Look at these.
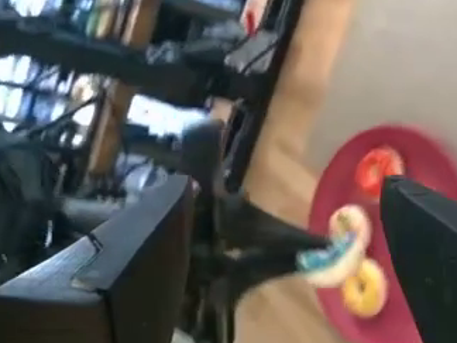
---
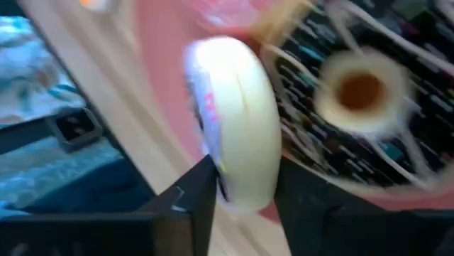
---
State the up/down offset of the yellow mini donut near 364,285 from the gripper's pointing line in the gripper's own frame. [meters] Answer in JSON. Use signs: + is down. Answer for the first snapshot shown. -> {"down_m": 0.225}
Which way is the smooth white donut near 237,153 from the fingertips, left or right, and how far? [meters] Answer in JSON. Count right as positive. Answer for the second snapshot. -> {"right_m": -0.006}
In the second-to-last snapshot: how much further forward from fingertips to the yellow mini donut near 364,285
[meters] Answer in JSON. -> {"value_m": 0.236}
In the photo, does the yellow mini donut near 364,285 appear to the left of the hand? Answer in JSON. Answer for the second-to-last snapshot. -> {"value": false}
